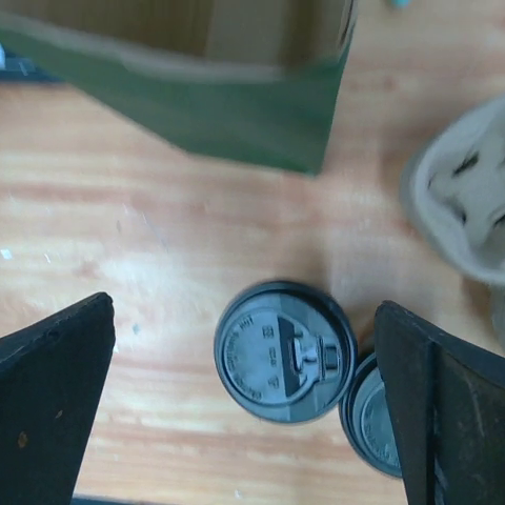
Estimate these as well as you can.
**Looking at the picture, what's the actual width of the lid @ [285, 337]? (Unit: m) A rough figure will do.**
0.08

